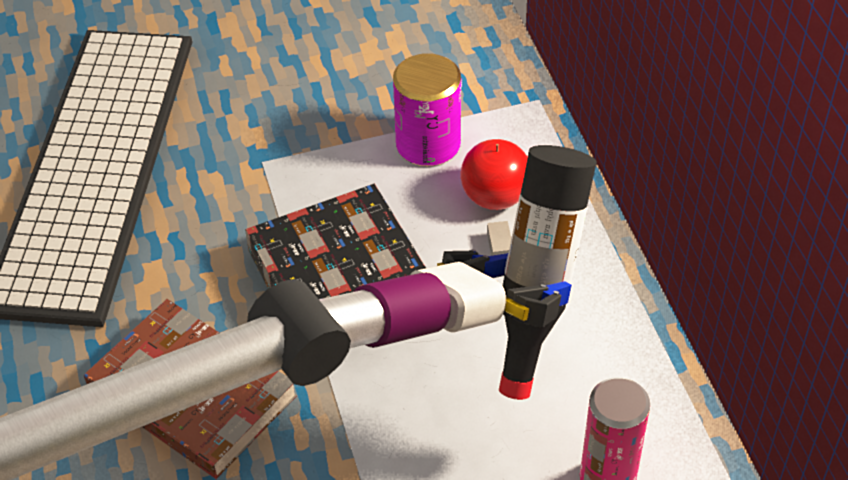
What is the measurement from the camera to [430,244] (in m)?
1.540

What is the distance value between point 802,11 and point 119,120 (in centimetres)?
77.4

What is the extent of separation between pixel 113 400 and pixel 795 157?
0.951 meters

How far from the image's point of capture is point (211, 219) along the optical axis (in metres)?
1.569

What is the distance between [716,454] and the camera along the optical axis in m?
1.366

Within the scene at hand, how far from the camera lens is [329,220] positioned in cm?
151.4

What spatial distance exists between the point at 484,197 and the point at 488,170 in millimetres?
31

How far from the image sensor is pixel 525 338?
1289 mm

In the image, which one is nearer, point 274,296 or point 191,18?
point 274,296

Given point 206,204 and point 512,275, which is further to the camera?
point 206,204

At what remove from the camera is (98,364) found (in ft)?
4.647

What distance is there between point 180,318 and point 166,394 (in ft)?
1.425

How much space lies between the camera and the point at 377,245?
1491 mm

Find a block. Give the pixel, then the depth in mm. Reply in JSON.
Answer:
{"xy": [499, 237], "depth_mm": 1519}

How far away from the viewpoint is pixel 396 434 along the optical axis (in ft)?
4.549

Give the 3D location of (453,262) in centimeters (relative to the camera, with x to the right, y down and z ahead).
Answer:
(2.6, 2.0, 126.2)

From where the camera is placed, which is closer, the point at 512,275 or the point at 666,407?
the point at 512,275

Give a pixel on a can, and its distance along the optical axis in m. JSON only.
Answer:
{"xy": [427, 109], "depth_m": 1.540}

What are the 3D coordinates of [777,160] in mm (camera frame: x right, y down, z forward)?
(423, -95, 1718)
